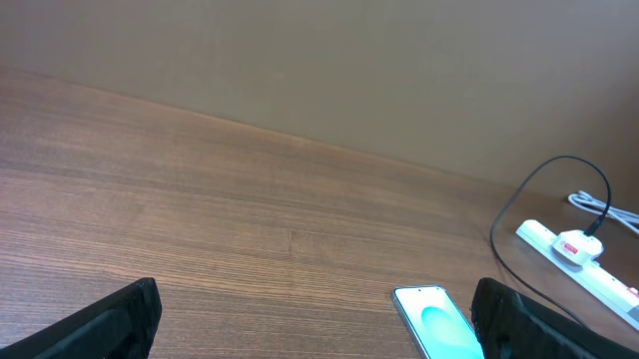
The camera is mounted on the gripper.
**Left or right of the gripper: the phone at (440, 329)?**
From what I can see, right.

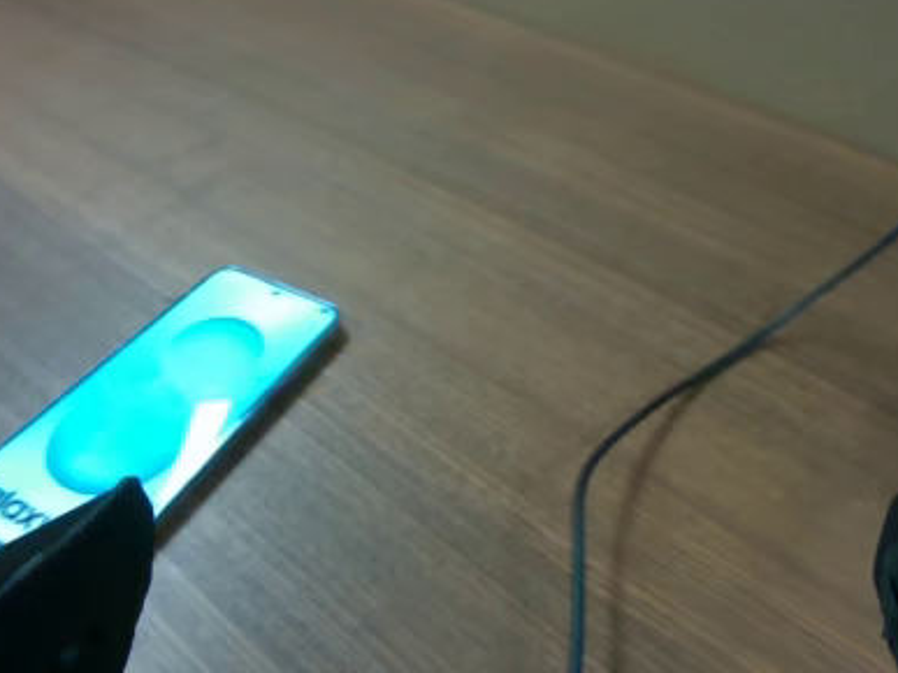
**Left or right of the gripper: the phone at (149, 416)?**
From what I can see, left.

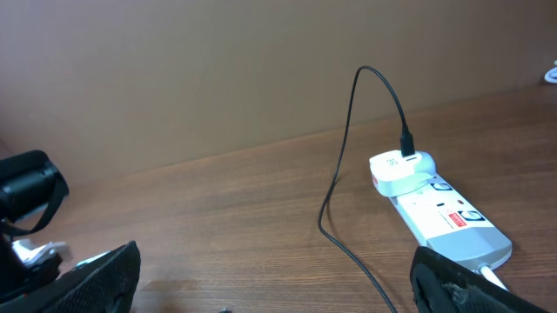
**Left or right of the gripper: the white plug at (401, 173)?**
From what I can see, right.

